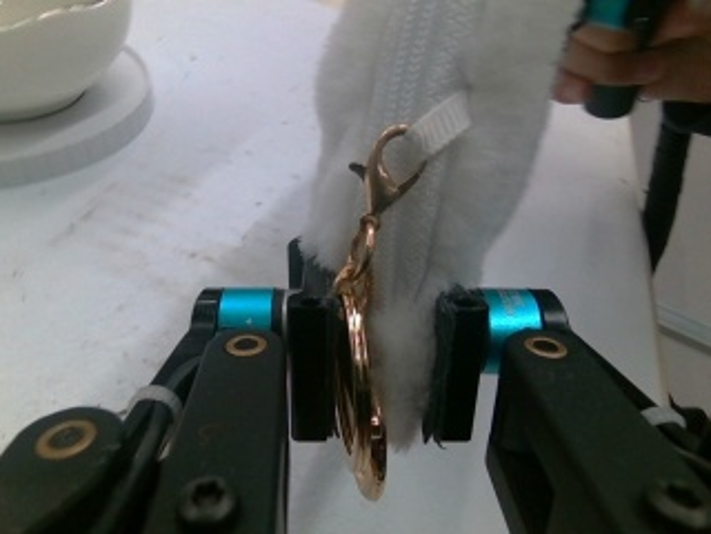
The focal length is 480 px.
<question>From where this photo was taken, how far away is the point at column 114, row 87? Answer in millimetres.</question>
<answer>271 mm.</answer>
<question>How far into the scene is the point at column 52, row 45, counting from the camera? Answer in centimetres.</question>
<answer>19.7 cm.</answer>
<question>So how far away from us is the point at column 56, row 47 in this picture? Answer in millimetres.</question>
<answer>200 mm.</answer>
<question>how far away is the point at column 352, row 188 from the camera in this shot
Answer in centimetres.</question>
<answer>9.7 cm.</answer>
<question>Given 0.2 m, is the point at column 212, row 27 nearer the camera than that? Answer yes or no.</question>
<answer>No.</answer>
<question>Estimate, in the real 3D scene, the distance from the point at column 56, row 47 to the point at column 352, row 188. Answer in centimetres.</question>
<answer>18.3 cm.</answer>
